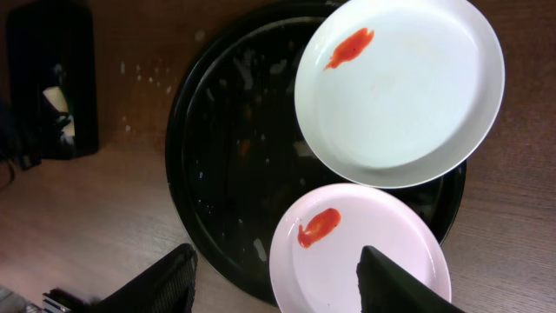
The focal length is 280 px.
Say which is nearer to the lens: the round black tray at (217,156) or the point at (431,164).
point at (431,164)
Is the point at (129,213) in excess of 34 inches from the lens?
nope
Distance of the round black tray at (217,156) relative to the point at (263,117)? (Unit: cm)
8.7
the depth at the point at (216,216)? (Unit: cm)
39.4
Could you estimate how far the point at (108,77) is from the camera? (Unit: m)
0.478
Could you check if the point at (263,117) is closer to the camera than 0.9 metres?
yep
